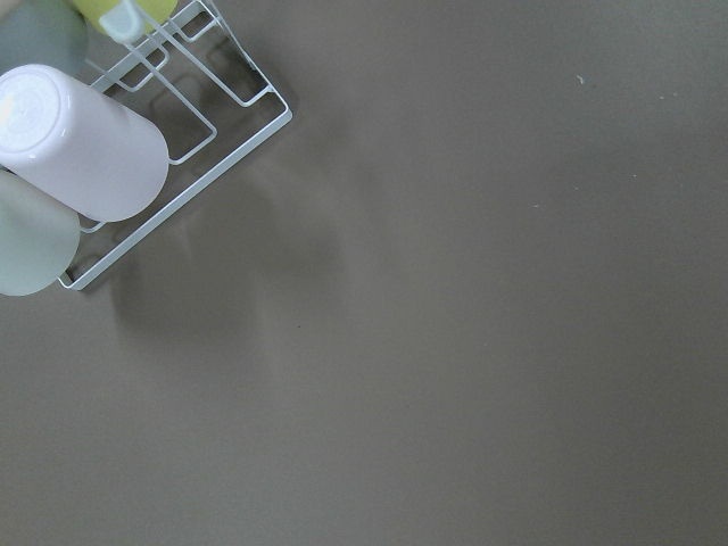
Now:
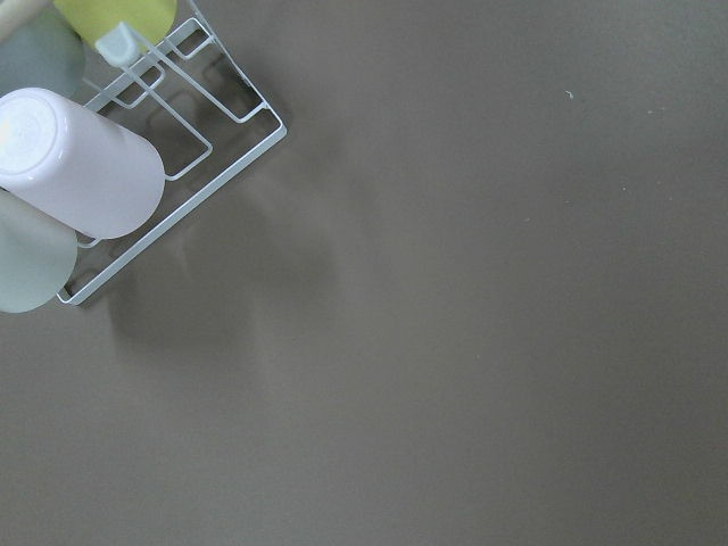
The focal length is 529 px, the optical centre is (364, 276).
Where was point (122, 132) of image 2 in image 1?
[126, 113]
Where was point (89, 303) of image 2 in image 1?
[91, 288]
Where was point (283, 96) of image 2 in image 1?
[289, 79]
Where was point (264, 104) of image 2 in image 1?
[269, 87]
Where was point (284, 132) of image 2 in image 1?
[290, 116]
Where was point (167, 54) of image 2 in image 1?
[173, 34]
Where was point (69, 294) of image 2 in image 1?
[71, 279]
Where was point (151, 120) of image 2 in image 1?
[155, 103]
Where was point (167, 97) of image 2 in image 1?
[172, 79]
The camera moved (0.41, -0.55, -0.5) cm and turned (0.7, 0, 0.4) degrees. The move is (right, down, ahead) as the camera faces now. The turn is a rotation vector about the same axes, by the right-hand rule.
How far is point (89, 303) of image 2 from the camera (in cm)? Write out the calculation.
In image 1: (91, 288)
Lens distortion: small
Corrected for the turn = (91, 288) rotated by (-0.7, 0, -0.4) degrees = (91, 296)
Shift in y = 296 - 303 = -7 px, too small to triangulate
Depth by eye ≈ 43.5 cm
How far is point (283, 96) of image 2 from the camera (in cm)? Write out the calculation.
In image 1: (289, 79)
Lens distortion: small
Corrected for the turn = (289, 79) rotated by (-0.7, 0, -0.4) degrees = (288, 87)
Shift in y = 87 - 96 = -9 px, too small to triangulate
Depth by eye ≈ 44.1 cm
